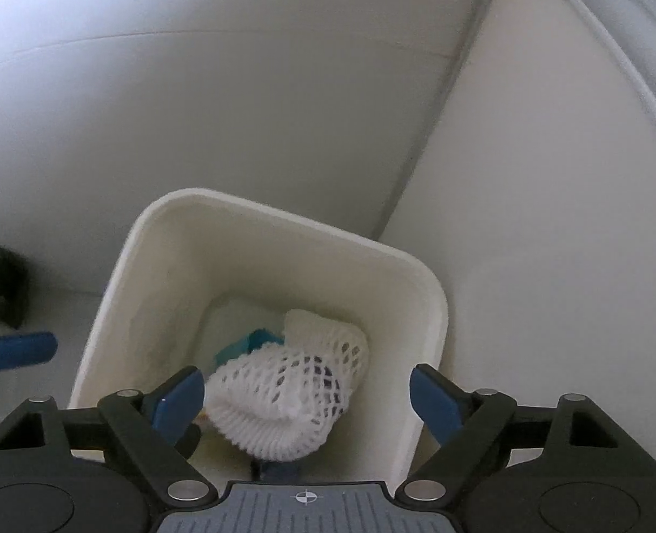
viewer distance to the spot at pixel (275, 78): 28.8 cm
viewer distance to the spot at pixel (56, 430): 6.3 cm
viewer distance to the spot at pixel (284, 72): 28.2 cm
viewer distance to the spot at pixel (439, 42): 25.4 cm
viewer distance to the spot at pixel (313, 34): 25.2 cm
viewer distance to the spot at pixel (368, 14): 23.6 cm
measured depth of the spot at pixel (61, 15): 21.1 cm
